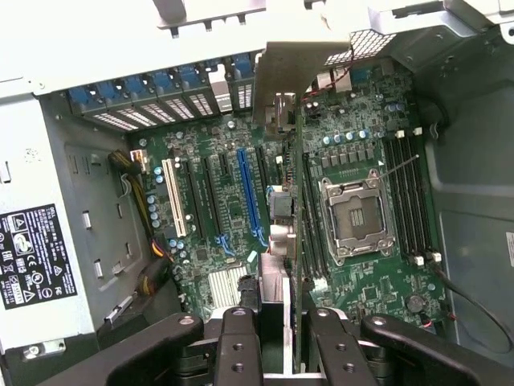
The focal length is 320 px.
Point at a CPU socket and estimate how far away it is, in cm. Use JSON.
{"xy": [356, 209], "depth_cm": 36.1}
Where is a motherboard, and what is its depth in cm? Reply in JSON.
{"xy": [214, 176], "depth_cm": 35.5}
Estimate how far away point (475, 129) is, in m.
0.278
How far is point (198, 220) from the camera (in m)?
0.353
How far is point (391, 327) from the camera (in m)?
0.097
